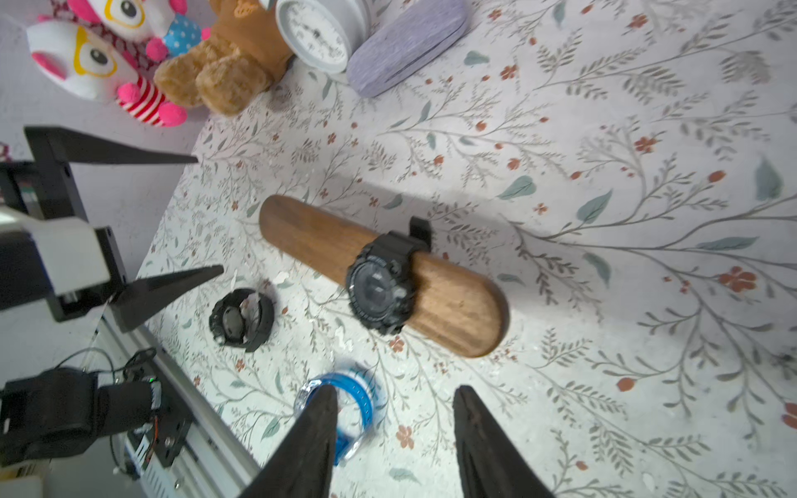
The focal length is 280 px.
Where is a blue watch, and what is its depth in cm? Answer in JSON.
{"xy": [347, 381], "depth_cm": 27.3}
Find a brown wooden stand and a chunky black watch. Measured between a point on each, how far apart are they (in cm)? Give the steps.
Brown wooden stand: at (460, 315), depth ≈ 17.4 cm
Chunky black watch: at (380, 286), depth ≈ 18.6 cm
Difference in the image plane ≈ 5.3 cm
Depth difference = 18.6 - 17.4 = 1.2 cm
Straight-line distance = √(difference in the image plane² + depth difference²) = √(5.3² + 1.2²) = 5.4 cm
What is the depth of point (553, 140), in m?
0.255
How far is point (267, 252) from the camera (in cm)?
40.2
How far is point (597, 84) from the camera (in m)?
0.249
